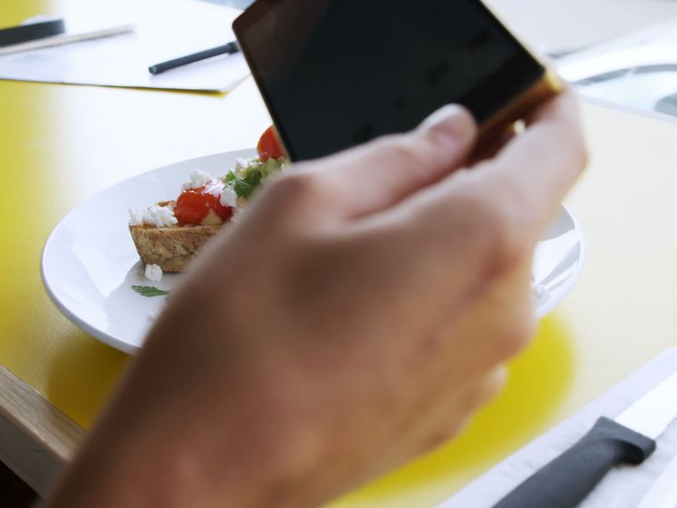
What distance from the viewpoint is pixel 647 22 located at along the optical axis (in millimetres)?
4836

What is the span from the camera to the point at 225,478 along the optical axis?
0.30m

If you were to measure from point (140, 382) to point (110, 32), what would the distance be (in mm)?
1418

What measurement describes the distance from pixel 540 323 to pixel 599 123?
0.49 metres

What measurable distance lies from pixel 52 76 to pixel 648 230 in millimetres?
971

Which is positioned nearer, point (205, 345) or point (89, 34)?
point (205, 345)

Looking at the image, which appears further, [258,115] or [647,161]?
[258,115]

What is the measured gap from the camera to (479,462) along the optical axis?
0.60m

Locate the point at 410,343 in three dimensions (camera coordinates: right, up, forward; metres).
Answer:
(0.02, -0.03, 0.31)

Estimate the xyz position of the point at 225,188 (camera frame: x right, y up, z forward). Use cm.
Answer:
(-11, 6, 88)

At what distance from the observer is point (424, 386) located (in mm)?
316

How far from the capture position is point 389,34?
1.67ft

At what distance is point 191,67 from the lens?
1451 mm

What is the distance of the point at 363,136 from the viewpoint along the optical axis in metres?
0.49

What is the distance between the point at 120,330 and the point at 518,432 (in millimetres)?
326

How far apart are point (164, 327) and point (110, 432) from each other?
0.04m

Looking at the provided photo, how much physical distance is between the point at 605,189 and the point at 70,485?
0.77m

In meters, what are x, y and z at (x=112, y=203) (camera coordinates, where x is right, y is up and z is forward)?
(-0.24, 0.05, 0.96)

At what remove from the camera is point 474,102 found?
1.44ft

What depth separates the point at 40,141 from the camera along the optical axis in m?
1.21

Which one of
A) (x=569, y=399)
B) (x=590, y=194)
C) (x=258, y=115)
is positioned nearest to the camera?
(x=569, y=399)

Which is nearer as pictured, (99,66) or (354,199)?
(354,199)

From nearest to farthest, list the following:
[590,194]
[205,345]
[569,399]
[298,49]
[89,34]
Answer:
[205,345], [298,49], [569,399], [590,194], [89,34]
